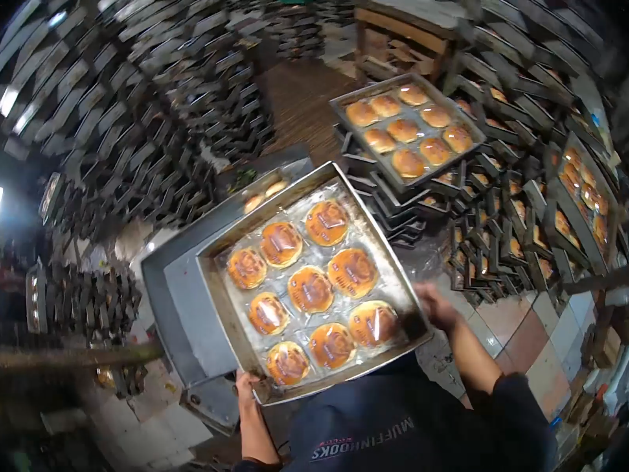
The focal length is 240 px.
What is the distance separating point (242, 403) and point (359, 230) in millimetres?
481

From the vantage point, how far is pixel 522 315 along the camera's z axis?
121.6cm

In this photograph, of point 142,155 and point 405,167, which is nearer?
point 405,167

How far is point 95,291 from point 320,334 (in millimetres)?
1793

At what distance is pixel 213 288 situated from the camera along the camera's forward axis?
589mm

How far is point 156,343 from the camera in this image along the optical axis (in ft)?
3.798

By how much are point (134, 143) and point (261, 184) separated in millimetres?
716

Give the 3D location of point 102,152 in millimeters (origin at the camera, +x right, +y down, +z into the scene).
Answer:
(-898, -363, 687)

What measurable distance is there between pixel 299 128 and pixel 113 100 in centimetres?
144.9

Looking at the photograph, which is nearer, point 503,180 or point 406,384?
point 406,384

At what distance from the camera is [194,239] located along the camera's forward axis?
0.858 meters

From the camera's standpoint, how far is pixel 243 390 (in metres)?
0.446

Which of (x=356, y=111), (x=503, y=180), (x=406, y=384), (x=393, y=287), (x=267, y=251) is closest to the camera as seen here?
(x=406, y=384)

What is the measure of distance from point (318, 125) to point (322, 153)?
1.167 feet

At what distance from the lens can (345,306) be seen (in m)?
0.501

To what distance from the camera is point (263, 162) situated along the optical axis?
1.708 metres

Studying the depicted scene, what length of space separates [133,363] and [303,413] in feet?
5.280

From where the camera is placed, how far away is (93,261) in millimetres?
1841

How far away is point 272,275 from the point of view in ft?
1.831

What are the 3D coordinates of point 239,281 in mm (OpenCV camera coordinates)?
(-180, 110, 555)

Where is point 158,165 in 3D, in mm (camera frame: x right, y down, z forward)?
(-773, -356, 989)

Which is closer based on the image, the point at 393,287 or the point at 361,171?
the point at 393,287

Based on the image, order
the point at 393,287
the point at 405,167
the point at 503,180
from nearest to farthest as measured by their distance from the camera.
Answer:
the point at 393,287, the point at 405,167, the point at 503,180
